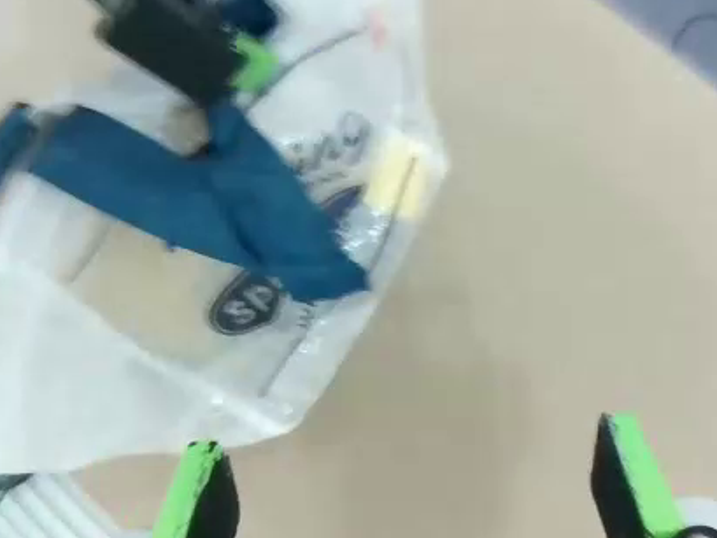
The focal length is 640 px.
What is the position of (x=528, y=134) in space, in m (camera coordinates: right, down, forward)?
(0.139, -0.112, 0.508)

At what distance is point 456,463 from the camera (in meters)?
0.446

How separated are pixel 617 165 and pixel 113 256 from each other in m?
0.414

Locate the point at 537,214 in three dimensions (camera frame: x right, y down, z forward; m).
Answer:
(0.139, -0.043, 0.486)

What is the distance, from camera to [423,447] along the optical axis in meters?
0.455

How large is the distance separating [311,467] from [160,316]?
0.166 m

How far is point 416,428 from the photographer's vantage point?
1.509 feet

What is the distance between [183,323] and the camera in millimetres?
482

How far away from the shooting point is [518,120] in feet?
1.685

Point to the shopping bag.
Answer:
(165, 277)

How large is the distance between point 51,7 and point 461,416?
535 millimetres

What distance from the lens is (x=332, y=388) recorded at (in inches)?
18.97

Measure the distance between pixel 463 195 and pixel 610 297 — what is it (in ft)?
0.462

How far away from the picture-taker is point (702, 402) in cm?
41.6

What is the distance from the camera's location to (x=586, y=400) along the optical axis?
1.435 feet
